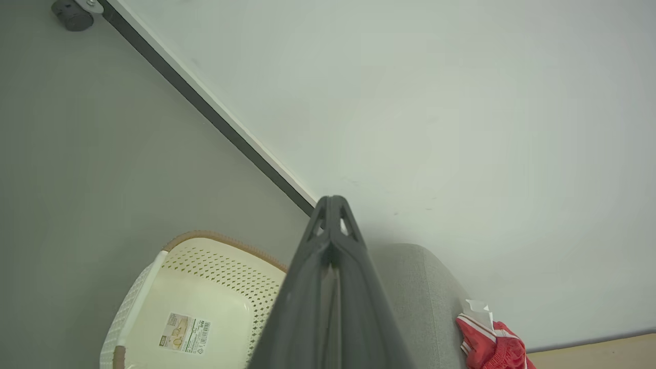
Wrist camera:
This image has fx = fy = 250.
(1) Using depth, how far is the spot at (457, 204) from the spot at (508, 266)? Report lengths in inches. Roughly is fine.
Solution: 14 in.
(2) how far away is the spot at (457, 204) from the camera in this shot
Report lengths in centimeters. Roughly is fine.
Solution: 73 cm.
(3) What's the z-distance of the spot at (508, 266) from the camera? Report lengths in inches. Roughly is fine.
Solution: 34 in.
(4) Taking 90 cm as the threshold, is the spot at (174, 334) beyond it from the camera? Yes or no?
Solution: No.
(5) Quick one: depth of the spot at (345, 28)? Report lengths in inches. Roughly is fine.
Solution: 19 in.
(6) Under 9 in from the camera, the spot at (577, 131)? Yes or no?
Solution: No.
